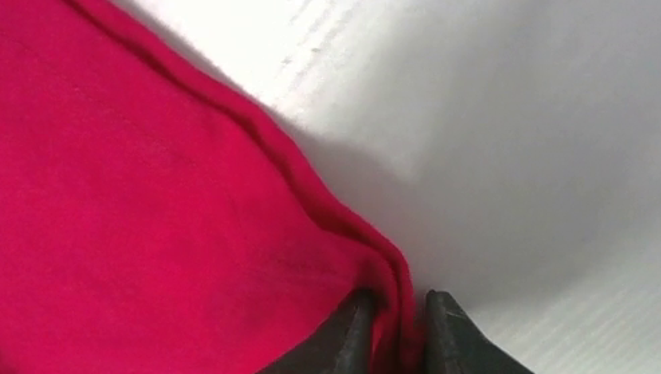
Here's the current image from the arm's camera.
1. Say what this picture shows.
It shows a close-up of a red cloth with dark gripper tips at its edge, against a pale surface.
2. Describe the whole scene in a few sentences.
A bright red piece of fabric fills the left side of the view, with its folded edge running diagonally down toward the bottom. Dark gripper tips are at the bottom edge, on either side of the cloth's edge. The rest of the view is a pale surface with a soft grey shadow on it.
3. Find the depth of the red cloth at (47, 177). (in inches)
Roughly 5.6 inches.
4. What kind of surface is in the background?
It is a plain, pale white or light grey surface with a soft shadow across it.
5. Depth to the point at (287, 189), please. (in inches)
It's about 5.1 inches away.
